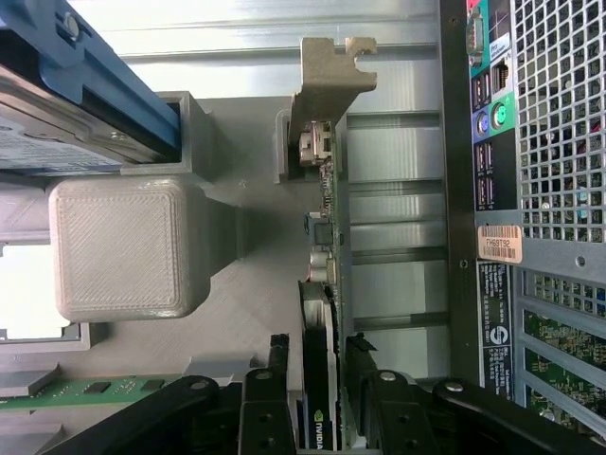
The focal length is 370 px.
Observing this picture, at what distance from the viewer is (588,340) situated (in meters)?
0.206

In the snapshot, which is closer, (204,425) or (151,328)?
(204,425)

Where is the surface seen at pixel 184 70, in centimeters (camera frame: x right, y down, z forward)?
(-6.9, -9.4, 21.6)

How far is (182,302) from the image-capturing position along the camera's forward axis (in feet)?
0.243

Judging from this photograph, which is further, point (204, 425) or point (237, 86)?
point (237, 86)

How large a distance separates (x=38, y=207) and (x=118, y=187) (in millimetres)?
174

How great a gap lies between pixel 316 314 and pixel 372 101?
138 mm

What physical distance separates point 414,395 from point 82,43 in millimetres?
124

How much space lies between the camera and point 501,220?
0.593ft

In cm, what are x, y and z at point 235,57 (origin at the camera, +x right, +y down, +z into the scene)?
(-3.9, -10.2, 21.6)

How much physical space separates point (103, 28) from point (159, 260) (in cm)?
20.8

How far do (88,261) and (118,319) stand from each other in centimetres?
1.3

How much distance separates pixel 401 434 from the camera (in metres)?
0.077

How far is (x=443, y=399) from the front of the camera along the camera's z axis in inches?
3.70

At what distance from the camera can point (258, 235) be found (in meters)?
0.214

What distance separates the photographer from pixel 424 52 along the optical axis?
0.218 meters

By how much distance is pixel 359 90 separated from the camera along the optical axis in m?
0.097

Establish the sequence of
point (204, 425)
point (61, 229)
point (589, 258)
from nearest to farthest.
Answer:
point (61, 229) < point (204, 425) < point (589, 258)

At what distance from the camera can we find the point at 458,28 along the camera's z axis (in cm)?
20.0

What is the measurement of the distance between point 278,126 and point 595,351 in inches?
8.34

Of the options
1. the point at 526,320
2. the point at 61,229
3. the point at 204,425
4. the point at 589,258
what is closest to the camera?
the point at 61,229

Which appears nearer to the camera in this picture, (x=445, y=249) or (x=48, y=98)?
(x=48, y=98)

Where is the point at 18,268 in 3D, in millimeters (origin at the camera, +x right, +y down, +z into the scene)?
(-149, 19, 193)
